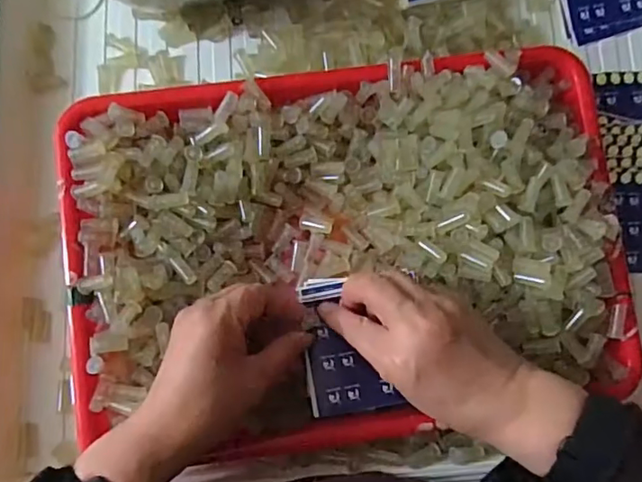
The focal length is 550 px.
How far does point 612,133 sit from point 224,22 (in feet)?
1.076

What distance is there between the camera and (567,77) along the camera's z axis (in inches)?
16.34

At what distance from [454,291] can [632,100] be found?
0.225m

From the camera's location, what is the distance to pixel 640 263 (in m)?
0.436

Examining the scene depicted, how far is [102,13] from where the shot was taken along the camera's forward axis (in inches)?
19.21

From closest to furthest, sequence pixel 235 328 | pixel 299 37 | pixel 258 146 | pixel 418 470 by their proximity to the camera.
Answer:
pixel 235 328, pixel 418 470, pixel 258 146, pixel 299 37

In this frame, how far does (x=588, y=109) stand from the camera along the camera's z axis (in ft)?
1.344

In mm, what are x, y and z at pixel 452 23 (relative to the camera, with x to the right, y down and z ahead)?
(103, -170, 442)

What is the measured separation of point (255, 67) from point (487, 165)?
202 millimetres

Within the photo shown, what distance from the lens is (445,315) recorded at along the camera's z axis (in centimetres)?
32.8

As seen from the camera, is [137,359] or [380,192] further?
[380,192]

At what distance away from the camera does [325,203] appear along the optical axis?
0.420m

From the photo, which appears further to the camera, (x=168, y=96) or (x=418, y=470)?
(x=168, y=96)

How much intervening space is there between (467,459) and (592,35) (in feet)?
1.188

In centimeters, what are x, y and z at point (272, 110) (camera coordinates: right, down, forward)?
(-3.5, -9.4, 40.5)

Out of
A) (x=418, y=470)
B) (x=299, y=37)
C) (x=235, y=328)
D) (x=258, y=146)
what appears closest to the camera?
(x=235, y=328)

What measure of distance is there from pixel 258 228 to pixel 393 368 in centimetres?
15.5

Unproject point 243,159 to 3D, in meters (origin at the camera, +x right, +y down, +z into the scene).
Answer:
(-0.056, -0.059, 0.402)

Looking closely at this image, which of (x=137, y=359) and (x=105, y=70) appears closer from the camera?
(x=137, y=359)

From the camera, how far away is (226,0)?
460 mm

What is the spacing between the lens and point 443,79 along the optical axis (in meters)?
0.401

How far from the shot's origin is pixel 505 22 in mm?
461

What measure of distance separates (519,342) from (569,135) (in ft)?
0.507
